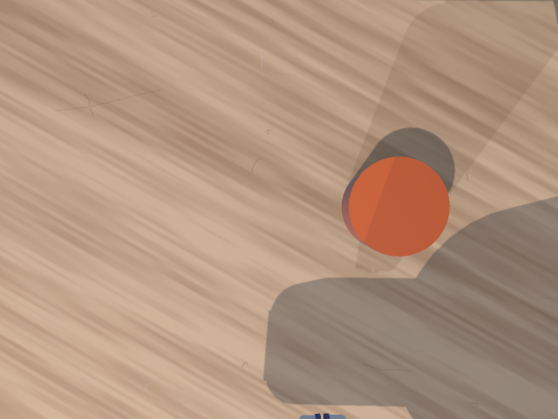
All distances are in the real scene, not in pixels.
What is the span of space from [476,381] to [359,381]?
0.033m

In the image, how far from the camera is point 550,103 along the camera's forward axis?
0.461ft

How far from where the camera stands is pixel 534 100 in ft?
0.462

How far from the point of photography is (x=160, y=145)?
0.479ft

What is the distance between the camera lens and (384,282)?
0.468 feet

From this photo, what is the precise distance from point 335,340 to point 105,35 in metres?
0.112

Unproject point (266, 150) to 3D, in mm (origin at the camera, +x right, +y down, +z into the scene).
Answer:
(-4, -17, 144)

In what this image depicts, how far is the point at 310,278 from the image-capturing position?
5.66 inches

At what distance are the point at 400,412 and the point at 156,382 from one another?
0.071m

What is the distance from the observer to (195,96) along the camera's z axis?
0.477 feet

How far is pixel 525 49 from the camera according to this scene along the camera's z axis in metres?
0.141

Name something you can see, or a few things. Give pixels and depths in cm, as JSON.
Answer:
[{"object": "cylinder", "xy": [396, 206], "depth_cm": 12.0}]

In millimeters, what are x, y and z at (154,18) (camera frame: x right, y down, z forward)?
(-37, -56, 146)

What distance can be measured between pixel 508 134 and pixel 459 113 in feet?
0.050

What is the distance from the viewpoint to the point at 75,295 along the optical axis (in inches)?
5.80
